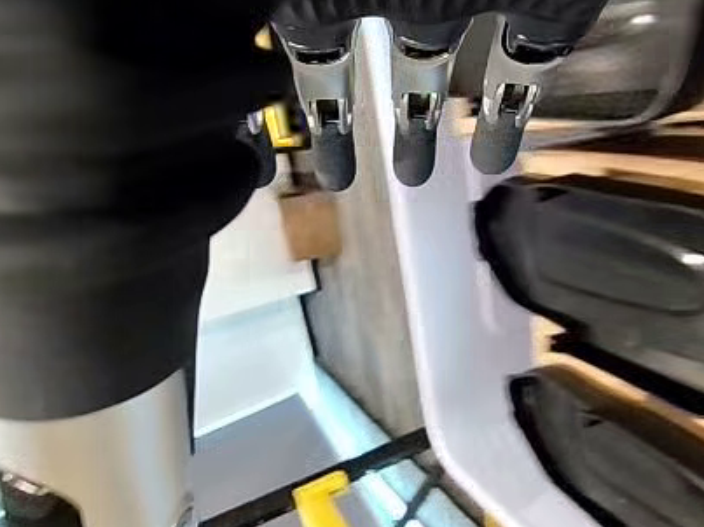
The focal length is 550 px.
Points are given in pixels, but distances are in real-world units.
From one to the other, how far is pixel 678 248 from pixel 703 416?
126 millimetres

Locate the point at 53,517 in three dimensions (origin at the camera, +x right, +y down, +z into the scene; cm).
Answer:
(-3.9, 3.3, 7.5)

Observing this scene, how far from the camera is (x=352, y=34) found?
5.49 inches

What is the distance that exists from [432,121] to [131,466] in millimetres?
128

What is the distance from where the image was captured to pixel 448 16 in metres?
0.086

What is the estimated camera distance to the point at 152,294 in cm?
6.5

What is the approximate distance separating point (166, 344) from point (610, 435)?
16.97 inches

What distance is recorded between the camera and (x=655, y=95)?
0.300 m

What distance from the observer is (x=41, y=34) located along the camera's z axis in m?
0.045

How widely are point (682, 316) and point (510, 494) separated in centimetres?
30.9

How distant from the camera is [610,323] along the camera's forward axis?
409 millimetres

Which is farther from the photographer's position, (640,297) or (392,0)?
(640,297)

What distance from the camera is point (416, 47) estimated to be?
138 mm

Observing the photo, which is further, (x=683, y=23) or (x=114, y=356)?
(x=683, y=23)

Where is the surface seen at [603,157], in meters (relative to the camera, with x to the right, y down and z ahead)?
(0.183, -0.077, 0.389)

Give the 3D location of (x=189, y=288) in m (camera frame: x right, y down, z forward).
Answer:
(-0.020, 0.003, 0.069)

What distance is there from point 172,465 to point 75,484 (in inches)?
0.46

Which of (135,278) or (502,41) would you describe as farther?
(502,41)

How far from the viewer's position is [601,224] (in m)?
0.385

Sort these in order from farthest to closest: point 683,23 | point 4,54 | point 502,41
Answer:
point 683,23, point 502,41, point 4,54

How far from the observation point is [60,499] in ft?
0.245

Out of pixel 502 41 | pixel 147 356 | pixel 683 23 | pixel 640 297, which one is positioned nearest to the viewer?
pixel 147 356

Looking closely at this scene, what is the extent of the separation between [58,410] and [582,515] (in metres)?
0.543
